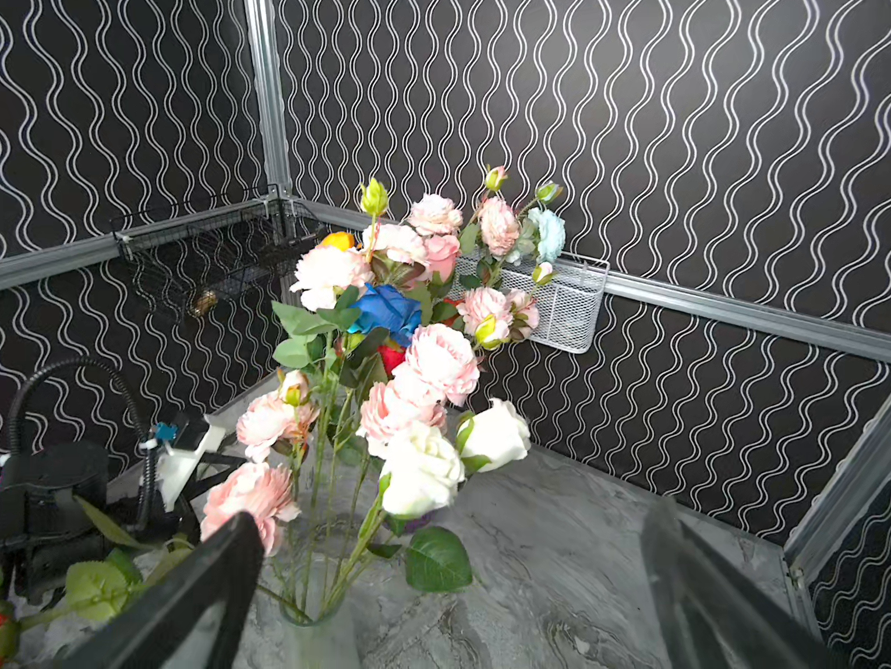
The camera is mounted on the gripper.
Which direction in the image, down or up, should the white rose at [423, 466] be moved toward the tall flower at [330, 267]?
up

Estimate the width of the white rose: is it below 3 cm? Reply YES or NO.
NO.

